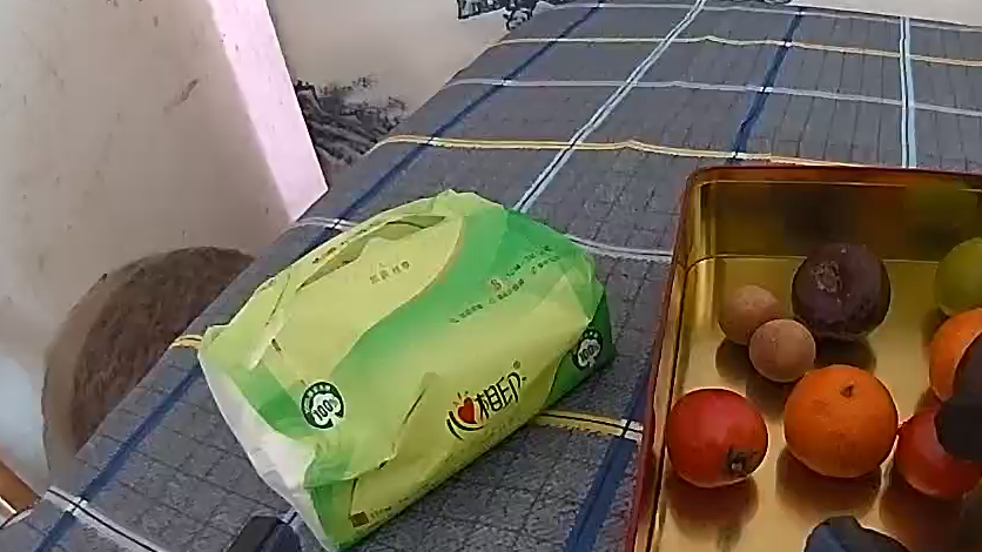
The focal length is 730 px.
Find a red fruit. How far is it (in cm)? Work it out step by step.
Location: (718, 435)
Edge pixels: (716, 388), (716, 485)
Apparent size = 485 - 388 = 97 px
Actual size ~ 3.1 cm
Depth = focal length * actual size / apparent size = 730 * 3.1 / 97 = 23.3 cm
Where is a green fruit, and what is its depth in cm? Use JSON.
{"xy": [979, 270], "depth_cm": 25.1}
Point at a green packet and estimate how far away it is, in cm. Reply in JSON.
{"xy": [430, 329], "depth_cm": 23.6}
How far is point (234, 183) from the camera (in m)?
0.999
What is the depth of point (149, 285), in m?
0.802
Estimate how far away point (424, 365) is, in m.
0.229
